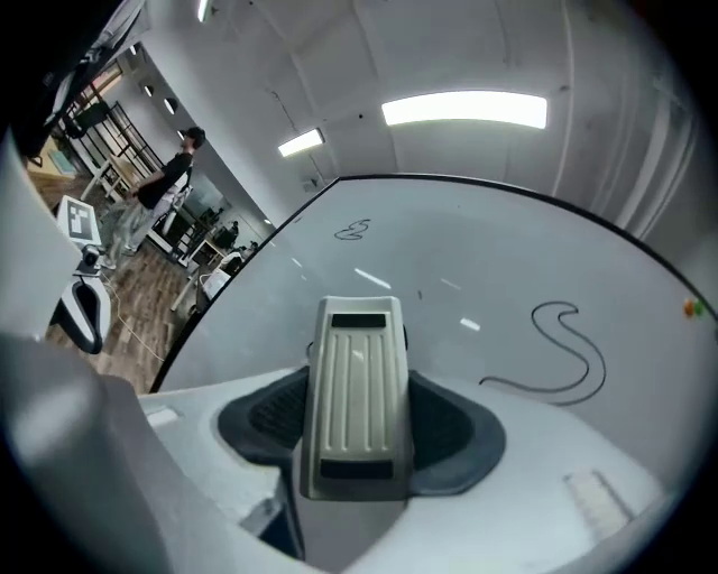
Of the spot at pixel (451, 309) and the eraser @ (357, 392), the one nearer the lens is the eraser @ (357, 392).
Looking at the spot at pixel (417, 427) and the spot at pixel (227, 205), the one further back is the spot at pixel (227, 205).
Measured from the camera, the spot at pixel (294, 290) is 25.7 cm away.
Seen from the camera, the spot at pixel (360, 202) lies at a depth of 35.1 cm.
